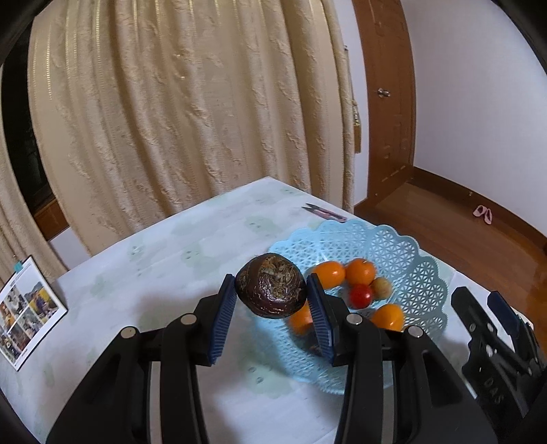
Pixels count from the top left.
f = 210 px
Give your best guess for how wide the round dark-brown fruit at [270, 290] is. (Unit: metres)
Around 0.038 m, I'd say.

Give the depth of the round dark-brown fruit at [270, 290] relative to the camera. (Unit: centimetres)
Around 10.4 cm.

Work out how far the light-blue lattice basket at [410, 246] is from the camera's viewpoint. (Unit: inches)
I'd estimate 8.4 in.

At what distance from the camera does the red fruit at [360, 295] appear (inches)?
It's 8.0 in away.

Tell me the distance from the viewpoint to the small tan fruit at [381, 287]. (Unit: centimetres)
20.7 cm or so.

